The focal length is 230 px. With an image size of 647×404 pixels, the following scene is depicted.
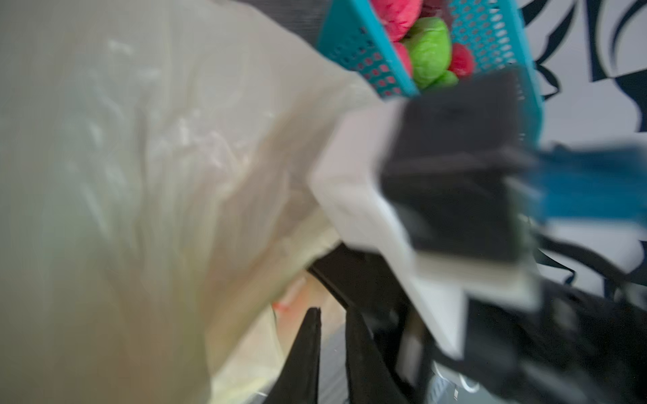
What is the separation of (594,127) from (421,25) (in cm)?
50.1

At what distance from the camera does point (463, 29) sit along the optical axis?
32.8 centimetres

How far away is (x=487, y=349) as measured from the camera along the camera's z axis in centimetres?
9.2

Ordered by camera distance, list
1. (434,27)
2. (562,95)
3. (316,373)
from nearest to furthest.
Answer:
1. (316,373)
2. (434,27)
3. (562,95)

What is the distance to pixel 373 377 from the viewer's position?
6.0cm

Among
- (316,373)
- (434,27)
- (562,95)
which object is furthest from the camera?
(562,95)

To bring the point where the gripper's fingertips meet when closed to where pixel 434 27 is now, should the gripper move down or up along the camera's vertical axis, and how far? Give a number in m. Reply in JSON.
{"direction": "up", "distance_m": 0.227}

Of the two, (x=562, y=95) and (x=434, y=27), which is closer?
(x=434, y=27)

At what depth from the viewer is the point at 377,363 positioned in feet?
0.21

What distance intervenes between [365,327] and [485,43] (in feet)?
1.36

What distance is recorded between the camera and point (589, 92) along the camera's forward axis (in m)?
0.46

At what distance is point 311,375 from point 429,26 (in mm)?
319

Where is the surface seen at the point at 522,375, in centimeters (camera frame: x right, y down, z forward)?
(7.8, 6.7, 9.0)

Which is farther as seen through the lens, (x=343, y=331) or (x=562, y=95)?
(x=562, y=95)

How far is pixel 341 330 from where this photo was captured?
0.26 meters

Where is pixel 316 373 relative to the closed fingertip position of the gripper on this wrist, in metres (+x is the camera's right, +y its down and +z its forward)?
(-0.003, -0.001, -0.028)

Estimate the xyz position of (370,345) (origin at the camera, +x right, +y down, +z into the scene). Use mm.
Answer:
(14, 45, 72)

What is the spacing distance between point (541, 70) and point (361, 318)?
700 millimetres

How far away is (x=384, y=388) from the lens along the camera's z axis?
58 millimetres

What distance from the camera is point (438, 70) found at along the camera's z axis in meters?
0.27

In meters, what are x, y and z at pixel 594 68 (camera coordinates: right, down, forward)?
(0.533, -0.237, 0.449)

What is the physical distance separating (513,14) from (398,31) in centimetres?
17.9

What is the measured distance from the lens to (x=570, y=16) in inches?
17.83

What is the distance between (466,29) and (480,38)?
24 mm

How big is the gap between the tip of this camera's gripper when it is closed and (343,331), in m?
0.19

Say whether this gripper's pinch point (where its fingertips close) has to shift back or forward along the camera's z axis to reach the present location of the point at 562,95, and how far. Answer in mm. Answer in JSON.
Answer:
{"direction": "forward", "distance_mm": 397}
